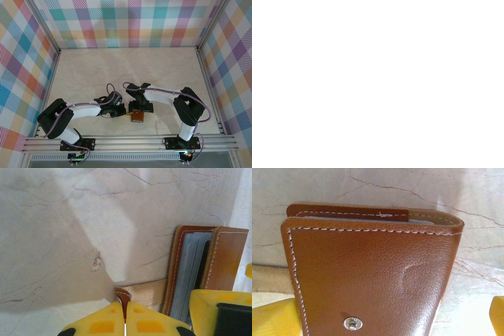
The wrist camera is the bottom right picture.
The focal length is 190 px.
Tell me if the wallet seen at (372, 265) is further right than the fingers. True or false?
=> false
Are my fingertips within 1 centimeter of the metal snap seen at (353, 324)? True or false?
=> false
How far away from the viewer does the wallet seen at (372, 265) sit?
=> 7.7 centimeters
